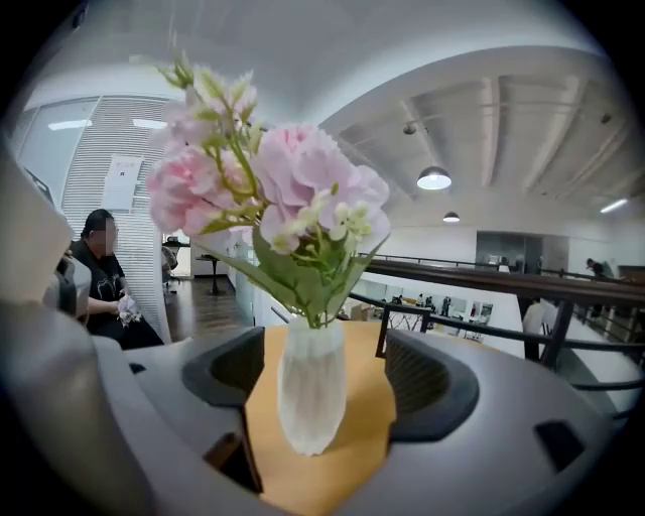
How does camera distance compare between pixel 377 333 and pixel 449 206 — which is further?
pixel 449 206

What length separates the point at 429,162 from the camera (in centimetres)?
307.4

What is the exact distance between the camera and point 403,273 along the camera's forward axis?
2.008 ft

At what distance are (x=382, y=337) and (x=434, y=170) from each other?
2.316 metres

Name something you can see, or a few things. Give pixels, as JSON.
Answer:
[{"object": "pink flowers", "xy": [271, 192]}, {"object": "white ribbed vase", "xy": [309, 391]}]

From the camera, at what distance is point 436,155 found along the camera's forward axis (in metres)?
2.573

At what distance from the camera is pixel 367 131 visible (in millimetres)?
2396

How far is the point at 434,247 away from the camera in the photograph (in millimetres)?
4848

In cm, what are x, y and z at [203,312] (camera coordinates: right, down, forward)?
(-173.4, 80.2, 177.6)

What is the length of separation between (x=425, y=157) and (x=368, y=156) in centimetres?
147.0

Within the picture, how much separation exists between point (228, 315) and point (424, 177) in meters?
3.327

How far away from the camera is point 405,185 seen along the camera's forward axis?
14.334ft

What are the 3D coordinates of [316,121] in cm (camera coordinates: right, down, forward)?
(-5.9, -121.1, 108.4)

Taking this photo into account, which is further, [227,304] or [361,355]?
[227,304]

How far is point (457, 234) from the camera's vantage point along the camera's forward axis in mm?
4276

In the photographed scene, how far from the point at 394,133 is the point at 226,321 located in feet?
14.138

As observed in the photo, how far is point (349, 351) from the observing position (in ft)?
1.167

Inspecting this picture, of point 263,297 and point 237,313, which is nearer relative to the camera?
point 263,297
